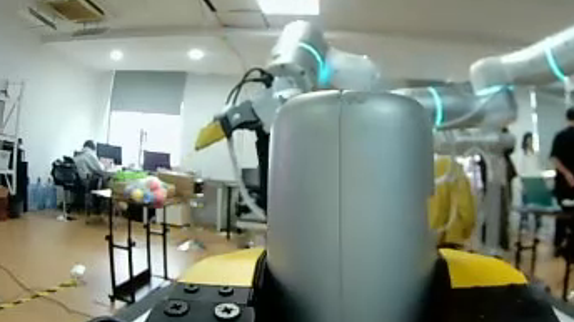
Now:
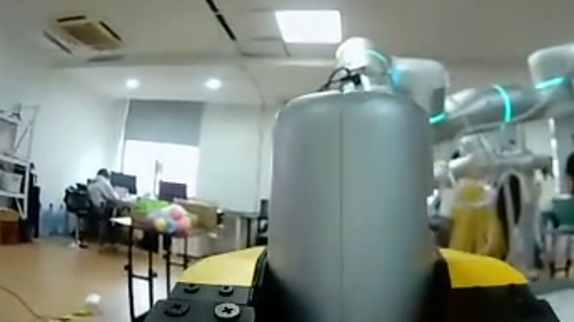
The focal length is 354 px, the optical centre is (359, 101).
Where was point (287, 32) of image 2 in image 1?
[266, 4]
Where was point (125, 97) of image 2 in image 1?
[110, 69]
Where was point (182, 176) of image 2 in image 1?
[166, 145]
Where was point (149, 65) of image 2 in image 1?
[132, 38]
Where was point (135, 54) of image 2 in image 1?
[119, 26]
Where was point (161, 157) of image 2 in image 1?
[145, 127]
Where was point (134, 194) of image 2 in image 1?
[119, 164]
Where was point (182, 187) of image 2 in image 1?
[166, 157]
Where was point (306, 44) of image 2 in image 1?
[285, 15]
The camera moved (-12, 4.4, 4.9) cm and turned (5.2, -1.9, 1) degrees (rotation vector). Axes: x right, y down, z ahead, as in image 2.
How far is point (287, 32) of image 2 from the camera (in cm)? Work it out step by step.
Match in image 1: (266, 4)
Lens distortion: small
With the camera's turn undone = (266, 4) rotated by (-5.2, 1.9, -1) degrees = (279, 40)
Disparity in x = 279 − 287 = -8 px, too small to triangulate
Depth ≈ 348.4 cm
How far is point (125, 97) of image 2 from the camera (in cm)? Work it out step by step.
Match in image 1: (110, 69)
Lens distortion: too large to triangulate
Depth ≈ 488.4 cm
